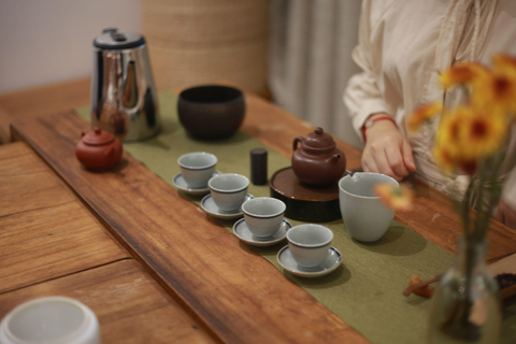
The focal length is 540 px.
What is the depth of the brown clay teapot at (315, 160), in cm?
114.6
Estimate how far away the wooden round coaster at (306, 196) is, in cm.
112.9
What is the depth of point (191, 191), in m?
1.248
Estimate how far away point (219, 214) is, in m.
1.170
